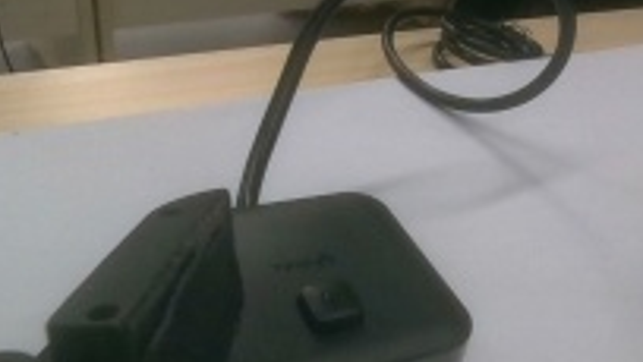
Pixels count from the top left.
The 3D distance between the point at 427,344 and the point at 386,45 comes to 29 cm.
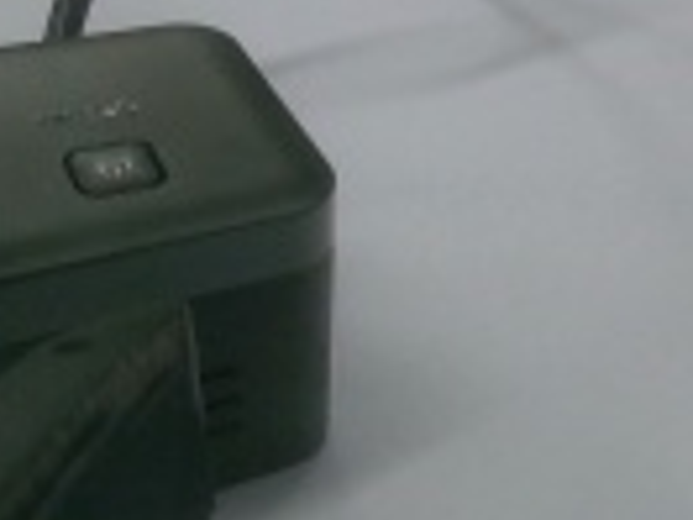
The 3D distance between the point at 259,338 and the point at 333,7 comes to 18 cm.
